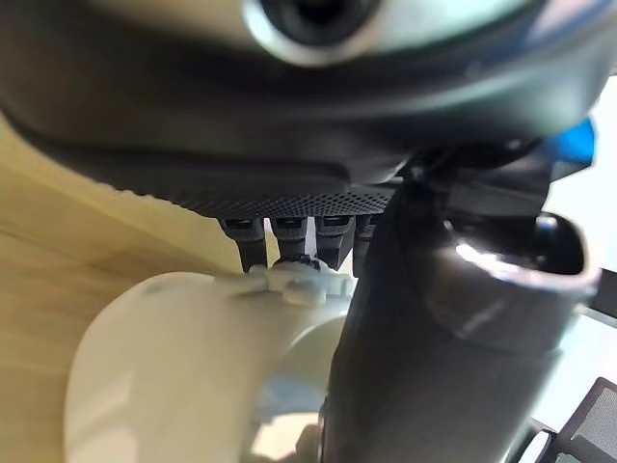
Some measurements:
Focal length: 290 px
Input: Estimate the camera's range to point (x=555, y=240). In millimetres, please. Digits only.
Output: 59
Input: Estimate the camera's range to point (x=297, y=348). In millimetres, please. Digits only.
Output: 127
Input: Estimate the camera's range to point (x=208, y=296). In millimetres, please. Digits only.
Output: 144
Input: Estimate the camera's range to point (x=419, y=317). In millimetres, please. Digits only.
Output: 61
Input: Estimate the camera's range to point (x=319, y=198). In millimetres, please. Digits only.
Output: 78
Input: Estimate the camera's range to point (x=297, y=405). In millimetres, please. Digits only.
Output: 115
